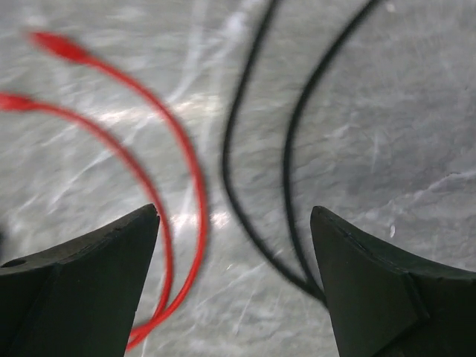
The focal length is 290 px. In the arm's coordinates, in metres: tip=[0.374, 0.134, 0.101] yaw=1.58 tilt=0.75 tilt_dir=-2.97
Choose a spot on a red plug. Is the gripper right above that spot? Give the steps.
Red plug: pixel (58, 44)
Where the gripper would land: (253, 188)
Gap right in the picture: about -0.142 m
Gap up in the picture: about 0.107 m
Picture right, in the arm's axes = (cos(yaw), sin(yaw)) = (cos(1.58), sin(1.58)) = (-0.009, 1.000)
Picture up, in the arm's axes = (-sin(yaw), cos(yaw)) = (-1.000, -0.009)
Move = gap right * picture right + gap up * picture up = -0.142 * (-0.009, 1.000) + 0.107 * (-1.000, -0.009) = (-0.106, -0.143) m
New position = tip + move = (0.374, 0.134) + (-0.106, -0.143) = (0.268, -0.009) m
Distance to move = sqrt((-0.106)^2 + (-0.143)^2) = 0.178 m
Lined up (within 0.02 m)? 0.178 >= 0.02, so no
